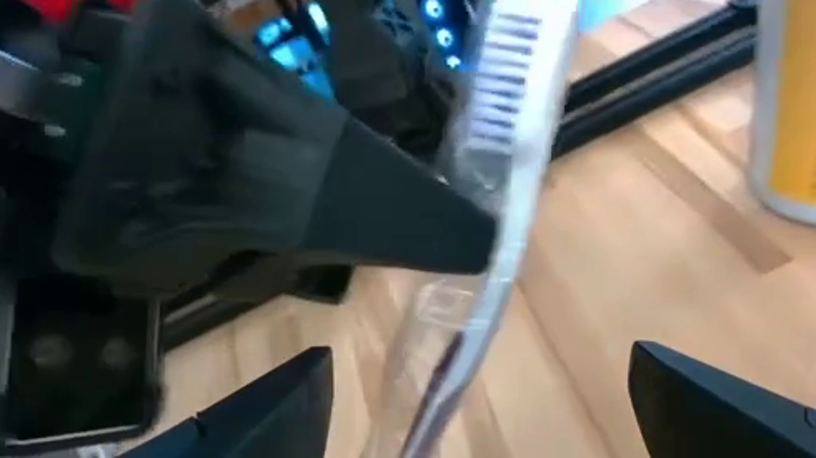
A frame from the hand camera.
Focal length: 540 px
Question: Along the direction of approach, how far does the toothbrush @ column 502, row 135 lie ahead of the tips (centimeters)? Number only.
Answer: 1.1

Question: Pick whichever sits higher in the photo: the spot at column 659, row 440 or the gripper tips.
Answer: the gripper tips

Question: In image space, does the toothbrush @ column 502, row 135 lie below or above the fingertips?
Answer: above

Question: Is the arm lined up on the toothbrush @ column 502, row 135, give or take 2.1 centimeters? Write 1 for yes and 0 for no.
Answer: 0

